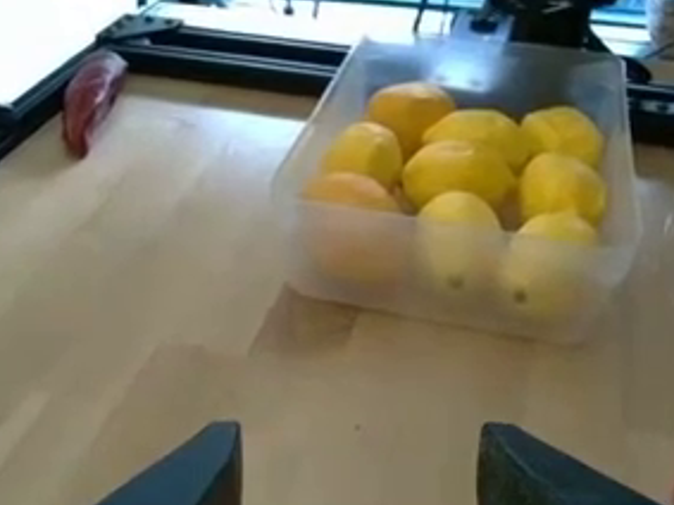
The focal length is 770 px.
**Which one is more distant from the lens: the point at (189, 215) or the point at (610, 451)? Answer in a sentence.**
Checking the point at (189, 215) against the point at (610, 451), the farther from the camera turns out to be the point at (189, 215).

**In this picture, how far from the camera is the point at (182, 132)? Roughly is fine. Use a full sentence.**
The distance between the camera and the point at (182, 132) comes out to 596 millimeters.

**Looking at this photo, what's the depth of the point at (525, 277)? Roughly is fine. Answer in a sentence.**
The distance between the lens and the point at (525, 277) is 398 millimeters.

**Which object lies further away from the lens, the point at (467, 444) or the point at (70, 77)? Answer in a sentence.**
Seen from the camera, of the point at (467, 444) and the point at (70, 77) the further one is the point at (70, 77).

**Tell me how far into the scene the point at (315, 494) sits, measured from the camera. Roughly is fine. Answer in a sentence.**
The z-distance from the camera to the point at (315, 494) is 327 millimeters.

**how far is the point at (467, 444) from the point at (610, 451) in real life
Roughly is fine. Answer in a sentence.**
The 3D distance between the point at (610, 451) and the point at (467, 444) comes to 65 millimeters.

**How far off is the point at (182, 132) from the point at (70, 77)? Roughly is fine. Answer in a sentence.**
distance from the point at (70, 77) to the point at (182, 132) is roughly 117 millimeters

